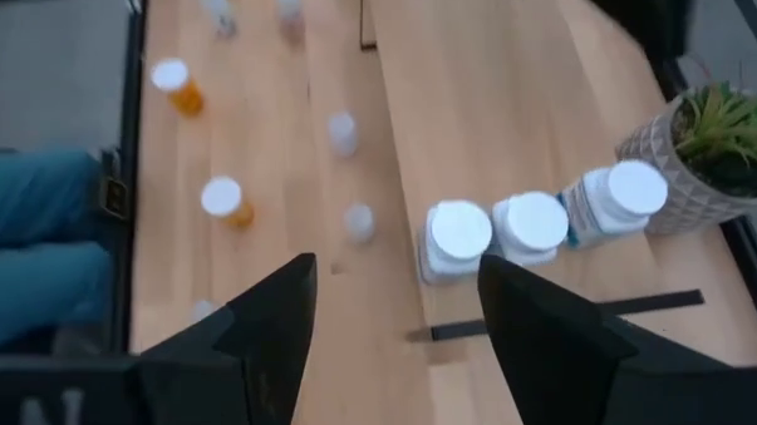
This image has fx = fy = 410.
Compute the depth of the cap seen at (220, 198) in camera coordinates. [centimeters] 44.4 cm
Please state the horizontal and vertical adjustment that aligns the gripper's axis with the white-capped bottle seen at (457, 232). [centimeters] 5.1 cm right, 5.3 cm down
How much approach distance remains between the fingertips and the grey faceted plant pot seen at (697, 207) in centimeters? 28.4 cm
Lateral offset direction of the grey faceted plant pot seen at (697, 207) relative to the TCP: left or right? right
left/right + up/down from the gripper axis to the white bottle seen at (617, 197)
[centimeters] 15.8 cm right, 3.3 cm down
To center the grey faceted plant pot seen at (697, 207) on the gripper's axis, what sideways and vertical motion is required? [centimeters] 32.6 cm right, 8.9 cm down
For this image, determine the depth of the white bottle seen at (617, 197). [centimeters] 26.8 cm
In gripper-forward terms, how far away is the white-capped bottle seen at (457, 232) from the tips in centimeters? 14.4 cm
